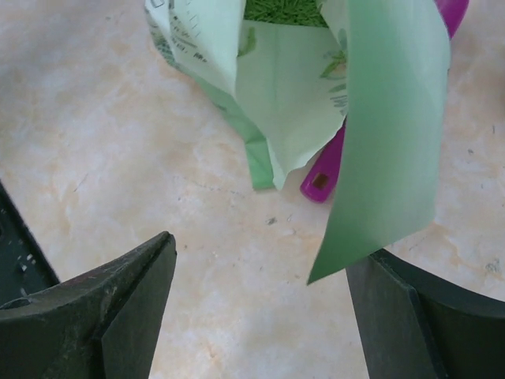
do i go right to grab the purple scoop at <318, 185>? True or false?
true
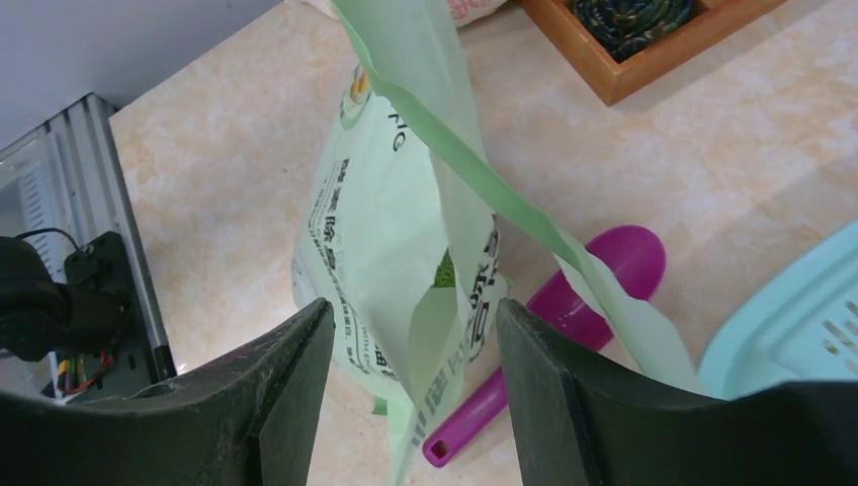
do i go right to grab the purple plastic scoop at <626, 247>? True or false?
true
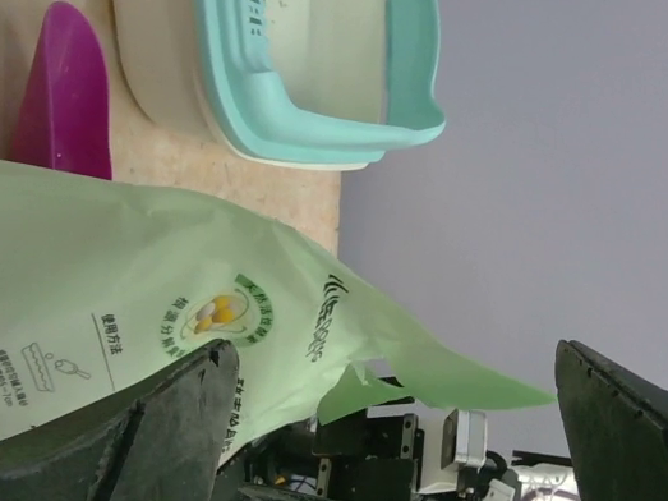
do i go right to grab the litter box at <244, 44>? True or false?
false
